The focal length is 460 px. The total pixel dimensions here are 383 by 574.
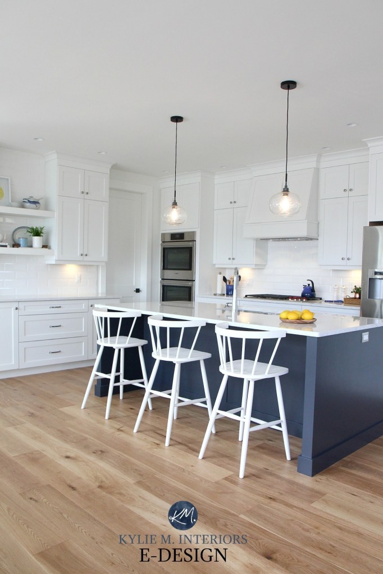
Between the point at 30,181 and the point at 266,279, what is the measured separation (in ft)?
10.8

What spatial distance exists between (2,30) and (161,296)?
4526 mm

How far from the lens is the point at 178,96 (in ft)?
12.0

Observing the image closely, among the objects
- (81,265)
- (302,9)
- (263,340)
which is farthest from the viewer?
(81,265)

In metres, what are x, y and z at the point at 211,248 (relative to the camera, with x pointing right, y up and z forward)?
(0.29, 0.55, 6.60)

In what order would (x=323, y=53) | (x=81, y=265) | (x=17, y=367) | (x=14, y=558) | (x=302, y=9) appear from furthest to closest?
(x=81, y=265), (x=17, y=367), (x=323, y=53), (x=302, y=9), (x=14, y=558)

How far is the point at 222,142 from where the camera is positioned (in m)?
4.92

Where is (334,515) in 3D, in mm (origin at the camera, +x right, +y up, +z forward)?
(719, -1149, 2311)

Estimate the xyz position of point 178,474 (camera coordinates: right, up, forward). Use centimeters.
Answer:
(-8, -111, 274)

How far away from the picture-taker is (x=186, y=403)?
3.28 m

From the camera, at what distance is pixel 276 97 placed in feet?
11.9

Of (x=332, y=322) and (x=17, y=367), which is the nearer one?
(x=332, y=322)

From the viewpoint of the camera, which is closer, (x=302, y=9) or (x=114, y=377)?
(x=302, y=9)

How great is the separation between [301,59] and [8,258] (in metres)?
4.00

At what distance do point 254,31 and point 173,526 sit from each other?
8.85 feet

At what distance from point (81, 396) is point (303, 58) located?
134 inches

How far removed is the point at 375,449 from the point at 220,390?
1226mm

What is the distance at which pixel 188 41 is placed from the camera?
280cm

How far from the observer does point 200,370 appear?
3.89 m

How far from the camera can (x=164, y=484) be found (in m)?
2.60

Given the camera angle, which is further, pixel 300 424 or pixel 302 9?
pixel 300 424

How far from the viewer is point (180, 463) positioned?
2900 mm

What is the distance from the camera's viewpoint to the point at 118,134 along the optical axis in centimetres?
473
